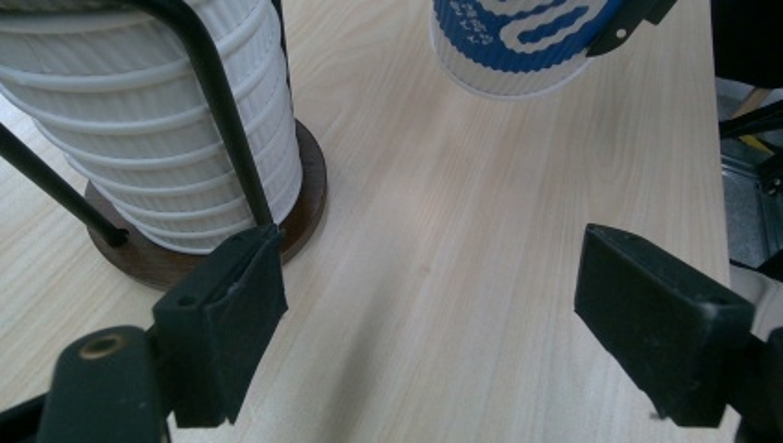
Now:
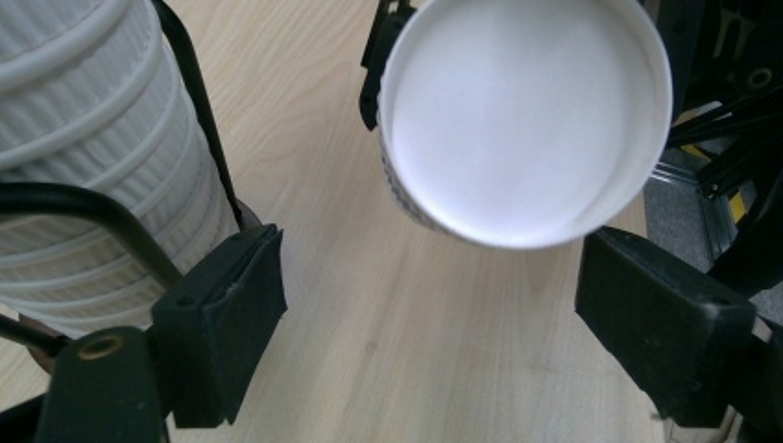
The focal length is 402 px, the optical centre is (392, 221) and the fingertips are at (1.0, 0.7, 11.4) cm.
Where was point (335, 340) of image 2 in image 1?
[386, 261]
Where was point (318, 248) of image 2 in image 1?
[372, 172]
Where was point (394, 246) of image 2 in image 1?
[452, 172]
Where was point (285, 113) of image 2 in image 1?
[341, 44]
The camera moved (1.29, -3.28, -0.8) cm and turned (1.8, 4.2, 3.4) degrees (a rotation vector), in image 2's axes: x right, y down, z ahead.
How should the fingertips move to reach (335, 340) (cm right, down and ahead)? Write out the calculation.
Match in image 1: (386, 261)
Lens distortion: small
With the camera's turn undone = (386, 261) rotated by (-1.8, -4.2, -3.4) degrees = (359, 275)
Parallax in y = 275 − 340 = -65 px
Pixels from centre = 275 − 221 = 54 px
Depth = (focal length × move down − pixels from centre × move ahead) / parallax = (402 × (-3.28) − 54 × (-0.8)) / (-65) = (-1318.56 − (-43.2)) / (-65) = -1275.36 / (-65) = 19.6 cm
Right of the camera = (x − centre x) × depth / focal length = (335 − 392) × 19.6 / 402 = -2.8 cm
Down from the camera = (y − centre y) × depth / focal length = (340 − 221) × 19.6 / 402 = 5.8 cm
Offset = (right, down, depth) − fingertips = (-2.8, 5.8, 19.6) − (1.0, 0.7, 11.4) = (-3.8, 5.1, 8.2) cm
Between the fingers? no
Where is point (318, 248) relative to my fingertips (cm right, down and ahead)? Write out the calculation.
Match in image 1: (372, 172)
Lens distortion: small
With the camera's turn undone = (372, 172) rotated by (-1.8, -4.2, -3.4) degrees = (340, 187)
Parallax in y = 187 − 248 = -61 px
Pixels from centre = 187 − 221 = -34 px
Depth = (focal length × move down − pixels from centre × move ahead) / parallax = (402 × (-3.28) − (-34) × (-0.8)) / (-61) = (-1318.56 − 27.2) / (-61) = -1345.76 / (-61) = 22.1 cm
Right of the camera = (x − centre x) × depth / focal length = (318 − 392) × 22.1 / 402 = -4.1 cm
Down from the camera = (y − centre y) × depth / focal length = (248 − 221) × 22.1 / 402 = 1.5 cm
Offset = (right, down, depth) − fingertips = (-4.1, 1.5, 22.1) − (1.0, 0.7, 11.4) = (-5.1, 0.8, 10.7) cm
Between the fingers? no
